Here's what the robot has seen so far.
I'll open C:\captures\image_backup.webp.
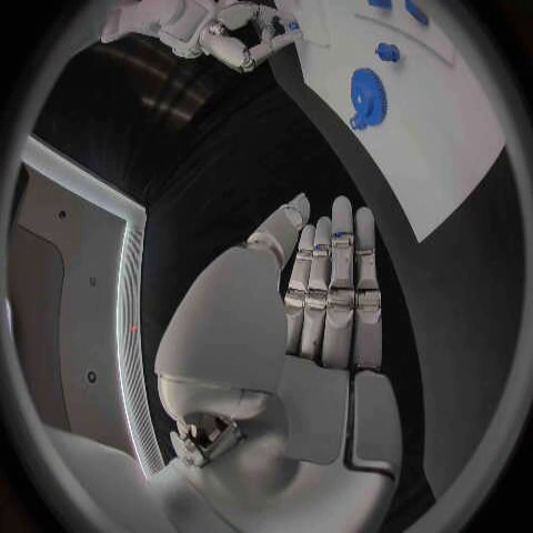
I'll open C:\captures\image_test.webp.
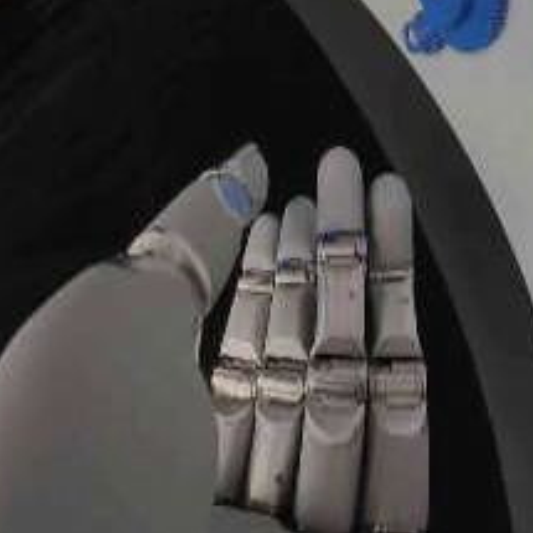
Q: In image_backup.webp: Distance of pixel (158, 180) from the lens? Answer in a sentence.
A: The camera is separated from pixel (158, 180) by 117.2 cm.
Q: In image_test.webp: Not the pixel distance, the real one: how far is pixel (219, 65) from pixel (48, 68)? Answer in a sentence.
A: The segment joining pixel (219, 65) and pixel (48, 68) has a length of 64.4 cm.
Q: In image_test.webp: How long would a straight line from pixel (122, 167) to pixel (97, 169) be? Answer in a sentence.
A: Pixel (122, 167) and pixel (97, 169) sit about 8.2 cm from each other.
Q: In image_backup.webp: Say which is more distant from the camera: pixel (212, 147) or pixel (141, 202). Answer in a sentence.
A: Between pixel (212, 147) and pixel (141, 202), the object deeper in the scene is pixel (141, 202).
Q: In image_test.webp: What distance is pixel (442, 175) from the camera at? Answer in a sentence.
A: Along the camera's viewing axis, pixel (442, 175) is 25.1 cm out.
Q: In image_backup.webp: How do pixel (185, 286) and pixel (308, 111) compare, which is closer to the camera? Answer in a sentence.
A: Comparing pixel (185, 286) with pixel (308, 111), the nearer to the camera is pixel (308, 111).
